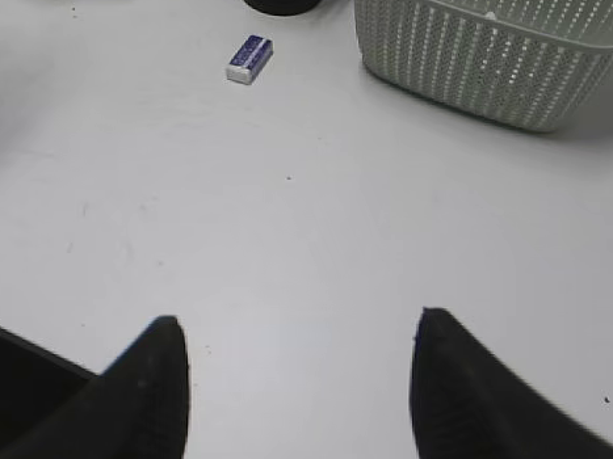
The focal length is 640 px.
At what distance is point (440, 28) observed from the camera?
1.413ft

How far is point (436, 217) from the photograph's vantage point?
1.376ft

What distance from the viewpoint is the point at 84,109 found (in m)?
0.47

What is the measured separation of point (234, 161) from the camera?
446 mm

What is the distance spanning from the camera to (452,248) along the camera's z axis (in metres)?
0.40

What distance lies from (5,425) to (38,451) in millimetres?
1083

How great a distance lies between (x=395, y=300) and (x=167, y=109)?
0.743 ft

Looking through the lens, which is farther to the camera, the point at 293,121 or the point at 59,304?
the point at 293,121

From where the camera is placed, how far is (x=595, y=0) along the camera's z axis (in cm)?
49.7

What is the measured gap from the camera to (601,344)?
364 mm

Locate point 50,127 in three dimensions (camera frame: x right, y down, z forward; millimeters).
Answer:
(-182, -72, 462)

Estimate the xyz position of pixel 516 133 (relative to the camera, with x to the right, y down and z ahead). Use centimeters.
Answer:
(15.4, -7.1, 47.2)

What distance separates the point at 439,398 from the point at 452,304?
28.2cm

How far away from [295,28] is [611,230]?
296mm

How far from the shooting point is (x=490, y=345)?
0.36 meters

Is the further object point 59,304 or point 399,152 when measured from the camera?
point 399,152

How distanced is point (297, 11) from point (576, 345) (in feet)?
1.17

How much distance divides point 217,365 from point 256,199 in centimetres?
12.0

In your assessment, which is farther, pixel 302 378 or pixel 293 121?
pixel 293 121

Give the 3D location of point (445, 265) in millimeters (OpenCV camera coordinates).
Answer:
(85, 22, 395)

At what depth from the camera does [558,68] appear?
416 millimetres

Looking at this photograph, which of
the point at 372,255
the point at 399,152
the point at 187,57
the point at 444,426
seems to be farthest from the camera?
the point at 187,57

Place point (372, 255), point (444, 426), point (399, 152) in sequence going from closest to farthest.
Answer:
1. point (444, 426)
2. point (372, 255)
3. point (399, 152)
